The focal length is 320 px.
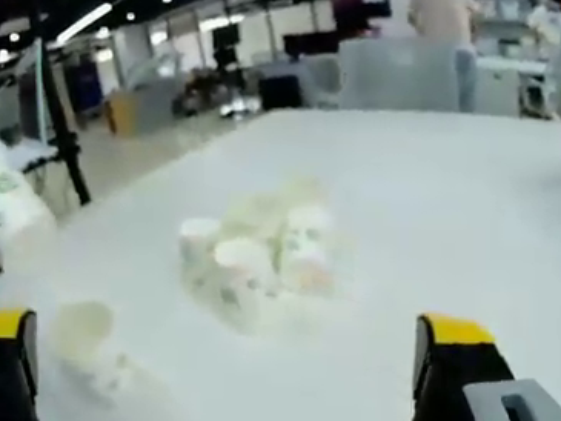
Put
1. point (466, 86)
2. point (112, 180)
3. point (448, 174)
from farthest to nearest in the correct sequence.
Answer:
1. point (112, 180)
2. point (466, 86)
3. point (448, 174)

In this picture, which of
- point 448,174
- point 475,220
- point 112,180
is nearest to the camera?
point 475,220

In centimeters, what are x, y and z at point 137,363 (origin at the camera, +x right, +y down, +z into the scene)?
(-13.5, 15.9, 28.1)

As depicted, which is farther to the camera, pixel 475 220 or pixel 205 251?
pixel 475 220

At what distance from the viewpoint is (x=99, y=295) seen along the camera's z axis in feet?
1.24

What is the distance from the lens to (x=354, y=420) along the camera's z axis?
21.7 cm

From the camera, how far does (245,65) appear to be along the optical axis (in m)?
4.94

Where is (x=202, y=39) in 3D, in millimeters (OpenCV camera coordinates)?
(-1239, -2863, 4808)

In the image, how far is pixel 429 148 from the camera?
70.6cm

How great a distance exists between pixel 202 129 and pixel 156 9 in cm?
232.4

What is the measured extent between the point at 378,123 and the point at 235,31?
4.31 meters

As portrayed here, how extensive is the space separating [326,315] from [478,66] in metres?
2.59

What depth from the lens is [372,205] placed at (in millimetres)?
517

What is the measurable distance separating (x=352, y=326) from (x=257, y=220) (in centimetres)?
15.6

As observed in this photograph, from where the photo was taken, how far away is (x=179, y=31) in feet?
15.22

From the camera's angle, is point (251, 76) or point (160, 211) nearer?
point (160, 211)

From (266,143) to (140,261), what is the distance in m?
0.55

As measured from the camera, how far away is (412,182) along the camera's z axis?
1.868 ft

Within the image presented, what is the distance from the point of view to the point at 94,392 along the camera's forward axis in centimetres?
24.3

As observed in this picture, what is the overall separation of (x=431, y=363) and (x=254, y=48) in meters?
5.63

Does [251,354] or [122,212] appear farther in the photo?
[122,212]

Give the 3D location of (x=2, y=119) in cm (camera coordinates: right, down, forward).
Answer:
(-450.4, -141.0, 374.6)

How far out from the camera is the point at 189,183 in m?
0.70
